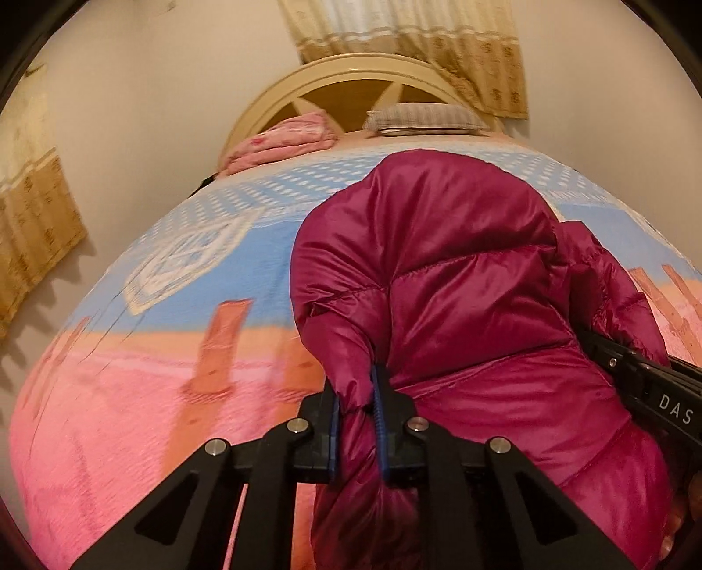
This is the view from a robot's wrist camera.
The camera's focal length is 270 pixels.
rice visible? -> No
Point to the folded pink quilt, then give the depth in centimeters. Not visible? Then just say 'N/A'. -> [281, 140], 104.4 cm
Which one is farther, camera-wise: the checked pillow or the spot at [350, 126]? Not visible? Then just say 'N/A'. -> The spot at [350, 126]
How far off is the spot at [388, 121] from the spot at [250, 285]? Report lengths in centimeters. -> Around 116.0 cm
